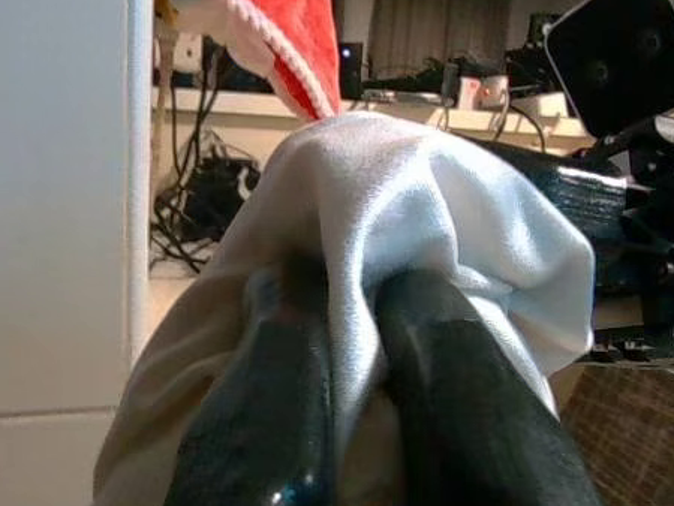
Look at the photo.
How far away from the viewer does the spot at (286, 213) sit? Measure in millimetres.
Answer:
96 millimetres
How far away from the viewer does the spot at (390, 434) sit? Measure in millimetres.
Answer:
70 millimetres
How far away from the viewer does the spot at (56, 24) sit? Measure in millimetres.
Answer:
257 millimetres
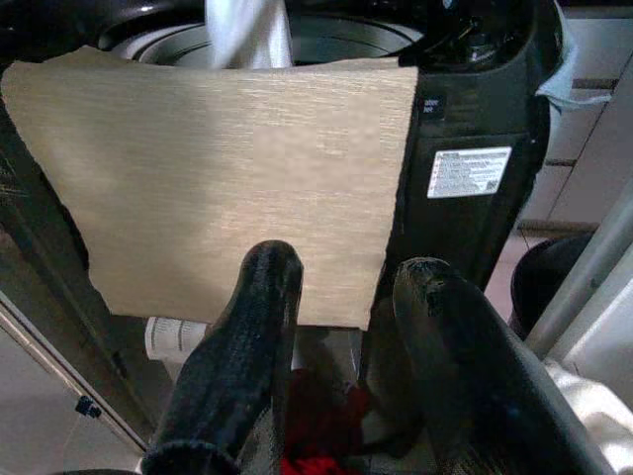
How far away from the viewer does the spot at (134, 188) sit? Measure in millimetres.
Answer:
346 millimetres
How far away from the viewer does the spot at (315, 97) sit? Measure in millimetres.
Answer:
283 millimetres
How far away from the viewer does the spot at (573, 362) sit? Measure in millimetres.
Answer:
362 millimetres
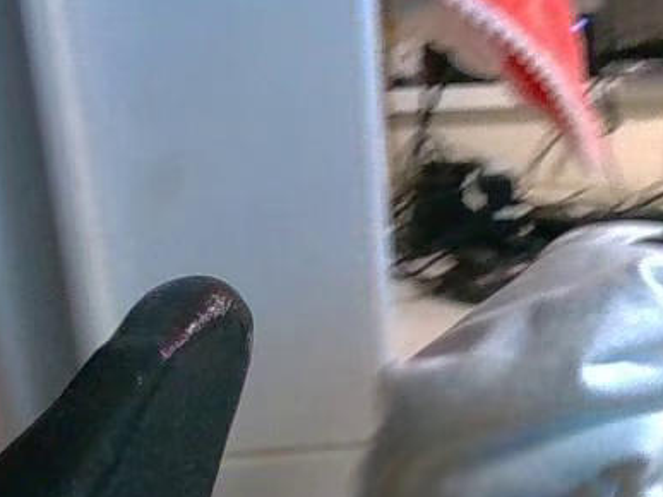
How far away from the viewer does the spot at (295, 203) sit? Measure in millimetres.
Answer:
321 millimetres
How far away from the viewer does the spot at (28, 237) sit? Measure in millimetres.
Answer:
316 millimetres
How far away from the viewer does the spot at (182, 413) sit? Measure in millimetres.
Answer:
78 millimetres
